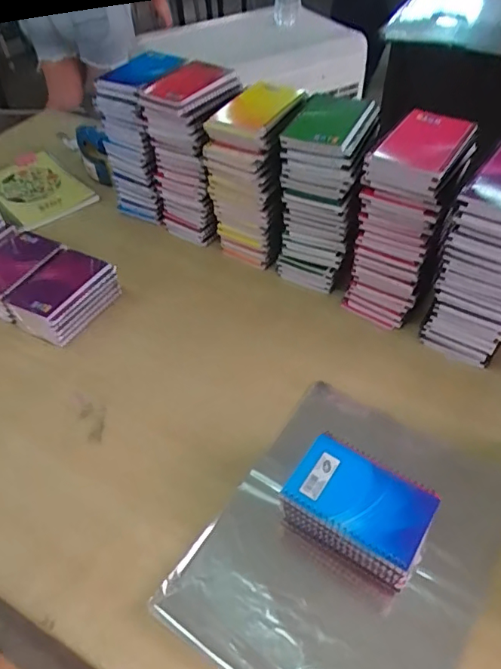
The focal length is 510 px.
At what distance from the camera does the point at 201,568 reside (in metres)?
0.503

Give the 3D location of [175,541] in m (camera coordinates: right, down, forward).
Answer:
(-0.077, 0.214, 0.523)

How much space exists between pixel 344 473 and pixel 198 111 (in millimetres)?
553

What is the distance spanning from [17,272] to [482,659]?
0.794m

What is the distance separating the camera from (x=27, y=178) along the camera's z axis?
1.054 m

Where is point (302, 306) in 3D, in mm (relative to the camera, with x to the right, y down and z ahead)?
(78, -42, 761)

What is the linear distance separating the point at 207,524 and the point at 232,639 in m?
0.111

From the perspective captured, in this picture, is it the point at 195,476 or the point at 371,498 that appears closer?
the point at 371,498

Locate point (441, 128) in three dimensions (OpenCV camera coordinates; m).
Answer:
(0.246, -0.266, 0.656)

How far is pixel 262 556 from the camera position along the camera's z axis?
1.693 feet

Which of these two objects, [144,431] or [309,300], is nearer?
[144,431]

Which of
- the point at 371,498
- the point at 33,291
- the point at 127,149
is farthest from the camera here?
the point at 127,149

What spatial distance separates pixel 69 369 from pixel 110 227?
35.3cm

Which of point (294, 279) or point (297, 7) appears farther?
point (297, 7)

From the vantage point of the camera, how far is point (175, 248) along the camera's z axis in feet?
2.969

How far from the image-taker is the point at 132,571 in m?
0.502

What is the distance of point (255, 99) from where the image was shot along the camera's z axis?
0.691m

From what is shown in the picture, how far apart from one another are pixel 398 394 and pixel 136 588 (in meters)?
0.382

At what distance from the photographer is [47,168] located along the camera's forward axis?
3.570 feet

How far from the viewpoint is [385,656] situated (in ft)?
1.465

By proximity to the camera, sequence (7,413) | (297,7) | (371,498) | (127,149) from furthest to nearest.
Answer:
(297,7), (127,149), (7,413), (371,498)

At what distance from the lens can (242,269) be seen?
84.4 centimetres

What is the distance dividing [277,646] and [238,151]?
1.951ft
